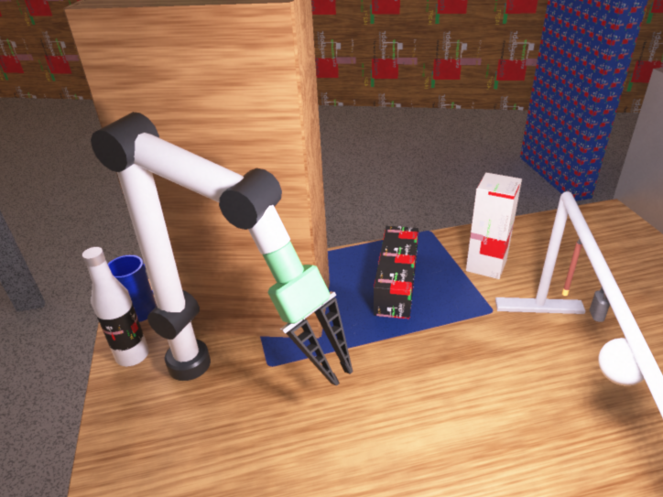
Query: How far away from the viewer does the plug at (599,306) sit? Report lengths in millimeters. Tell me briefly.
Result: Around 719 mm.
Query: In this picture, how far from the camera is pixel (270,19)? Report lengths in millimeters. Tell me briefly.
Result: The depth is 665 mm.
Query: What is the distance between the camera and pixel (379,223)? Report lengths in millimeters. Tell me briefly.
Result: It's about 2501 mm away.
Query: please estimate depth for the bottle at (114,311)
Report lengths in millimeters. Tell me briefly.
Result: Approximately 882 mm.
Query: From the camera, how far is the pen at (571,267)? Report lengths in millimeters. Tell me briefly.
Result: The pen at (571,267) sits about 837 mm away.
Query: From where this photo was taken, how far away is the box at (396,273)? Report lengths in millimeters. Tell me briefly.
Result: The box at (396,273) sits about 1018 mm away.
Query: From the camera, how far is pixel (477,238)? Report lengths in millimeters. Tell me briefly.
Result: About 1069 mm from the camera.
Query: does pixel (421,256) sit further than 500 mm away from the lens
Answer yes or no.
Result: Yes.
